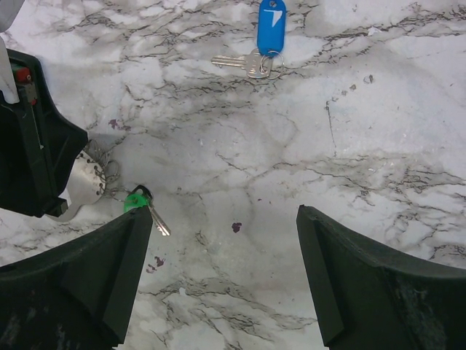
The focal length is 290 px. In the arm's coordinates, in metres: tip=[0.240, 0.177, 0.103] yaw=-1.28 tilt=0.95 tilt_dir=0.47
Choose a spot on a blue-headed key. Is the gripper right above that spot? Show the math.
Blue-headed key: at (275, 25)
Going straight down, the gripper lands at: (256, 207)
Error right in the picture ~ 0.022 m
Error up in the picture ~ 0.146 m
Picture right, in the arm's axes = (cos(yaw), sin(yaw)) = (cos(-1.28), sin(-1.28)) = (0.287, -0.958)
Picture up, in the arm's axes = (-sin(yaw), cos(yaw)) = (0.958, 0.287)
Move = error right * picture right + error up * picture up = 0.022 * (0.287, -0.958) + 0.146 * (0.958, 0.287) = (0.146, 0.021) m
Target = tip + move = (0.240, 0.177) + (0.146, 0.021) = (0.386, 0.198) m
Length of the move = sqrt(0.146**2 + 0.021**2) = 0.148 m
Lined up (within 0.02 m)? 0.148 >= 0.02, so no
